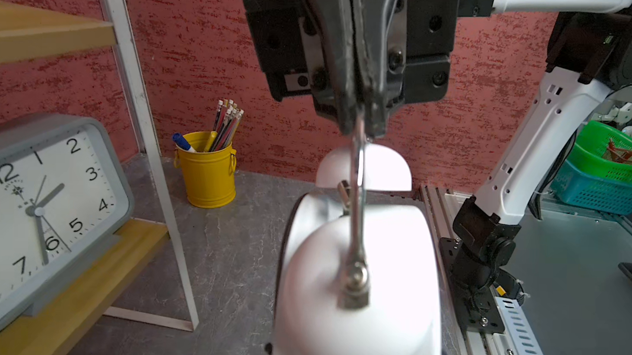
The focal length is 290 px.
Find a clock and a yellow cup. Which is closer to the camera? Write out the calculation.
Clock: pixel (38, 195), depth ≈ 21.9 cm
Yellow cup: pixel (208, 170), depth ≈ 54.8 cm
Depths: 21.9 < 54.8
Answer: clock
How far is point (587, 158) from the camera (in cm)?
73.9
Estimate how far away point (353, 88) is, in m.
0.085
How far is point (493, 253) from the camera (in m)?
0.435
